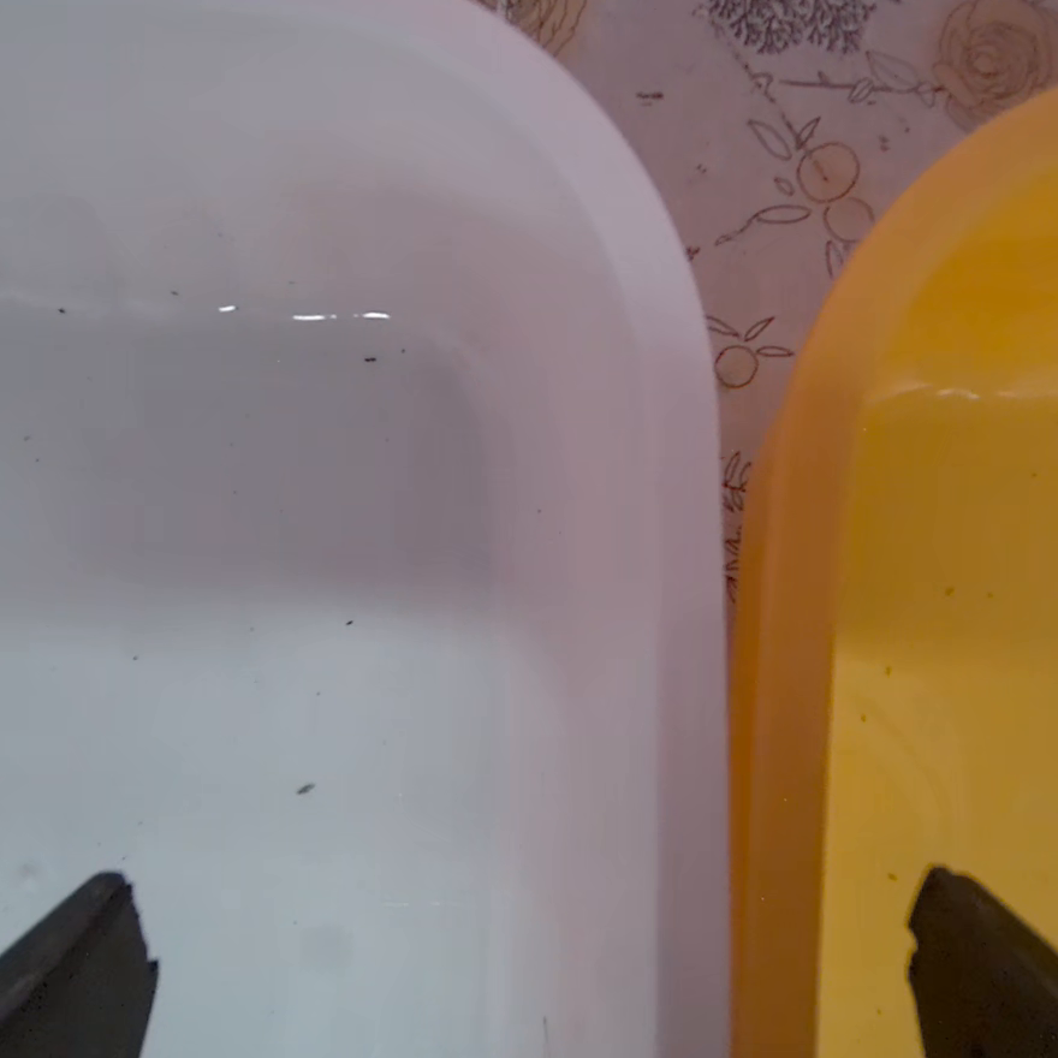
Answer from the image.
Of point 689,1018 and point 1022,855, point 689,1018 is higher.
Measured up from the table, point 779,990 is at 6.8 cm.
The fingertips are 5.5 cm off the table.
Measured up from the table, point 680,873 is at 6.8 cm.
